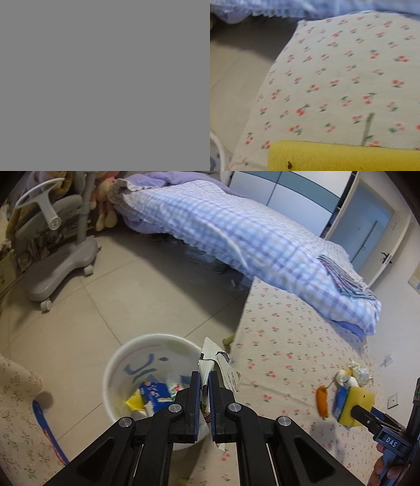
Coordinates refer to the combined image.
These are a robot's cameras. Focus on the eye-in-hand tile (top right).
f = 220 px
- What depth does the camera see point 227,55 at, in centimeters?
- 119 centimeters
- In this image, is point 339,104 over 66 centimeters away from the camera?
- No
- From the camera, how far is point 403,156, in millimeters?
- 78 millimeters
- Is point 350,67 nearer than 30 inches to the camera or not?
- Yes
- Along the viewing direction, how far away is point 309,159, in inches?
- 4 inches
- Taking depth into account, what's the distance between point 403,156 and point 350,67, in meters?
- 0.23 meters
